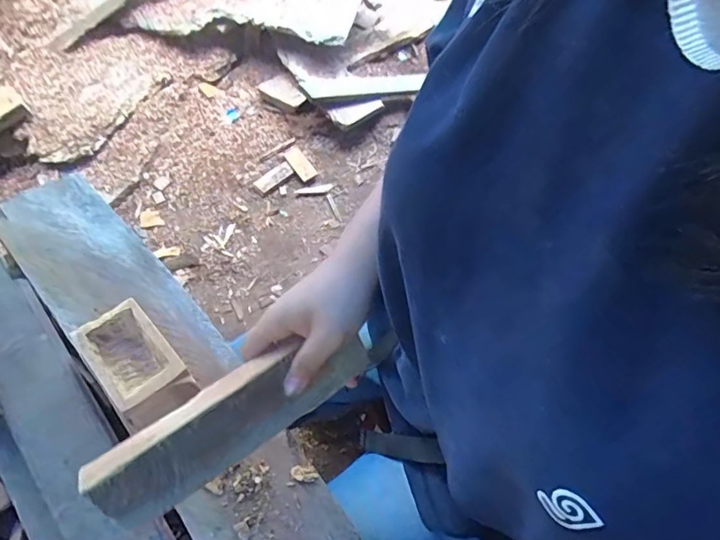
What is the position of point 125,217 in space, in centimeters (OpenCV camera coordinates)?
(-68.3, -15.4, 137.2)

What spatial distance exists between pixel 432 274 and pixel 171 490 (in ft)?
0.854

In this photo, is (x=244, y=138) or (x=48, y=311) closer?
(x=48, y=311)

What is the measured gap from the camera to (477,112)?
8.94 inches

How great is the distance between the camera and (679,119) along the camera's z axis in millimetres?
159

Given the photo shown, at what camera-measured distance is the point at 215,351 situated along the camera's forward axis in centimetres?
48.9

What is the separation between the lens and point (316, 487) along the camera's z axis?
436mm

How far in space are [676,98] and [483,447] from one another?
0.180m

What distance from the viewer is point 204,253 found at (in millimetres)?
1324

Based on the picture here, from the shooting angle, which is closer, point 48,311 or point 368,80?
point 48,311

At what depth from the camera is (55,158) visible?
1389 mm

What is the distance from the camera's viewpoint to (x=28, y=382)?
0.453 m

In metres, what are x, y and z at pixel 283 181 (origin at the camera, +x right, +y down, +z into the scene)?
(-0.237, -0.273, 1.472)

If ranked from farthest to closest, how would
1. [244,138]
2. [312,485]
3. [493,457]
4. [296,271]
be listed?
1. [244,138]
2. [296,271]
3. [312,485]
4. [493,457]

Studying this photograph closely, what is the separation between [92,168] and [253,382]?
52.52 inches

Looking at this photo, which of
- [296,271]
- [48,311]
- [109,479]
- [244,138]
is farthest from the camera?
[244,138]

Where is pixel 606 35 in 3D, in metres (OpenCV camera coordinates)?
(0.093, -0.089, 0.184)

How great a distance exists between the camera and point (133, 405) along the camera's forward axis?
40.7cm

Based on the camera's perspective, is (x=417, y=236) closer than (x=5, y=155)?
Yes

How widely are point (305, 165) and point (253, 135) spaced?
0.735ft

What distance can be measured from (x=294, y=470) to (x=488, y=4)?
15.54 inches

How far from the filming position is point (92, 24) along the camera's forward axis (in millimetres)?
1576

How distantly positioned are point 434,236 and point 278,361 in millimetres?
173
